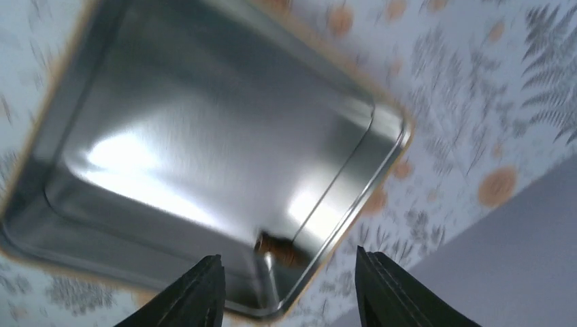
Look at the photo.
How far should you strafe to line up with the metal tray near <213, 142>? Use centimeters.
6.1 cm to the left

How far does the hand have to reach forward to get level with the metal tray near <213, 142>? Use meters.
0.125 m

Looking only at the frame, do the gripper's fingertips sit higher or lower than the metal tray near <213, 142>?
lower

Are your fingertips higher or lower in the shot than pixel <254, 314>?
higher

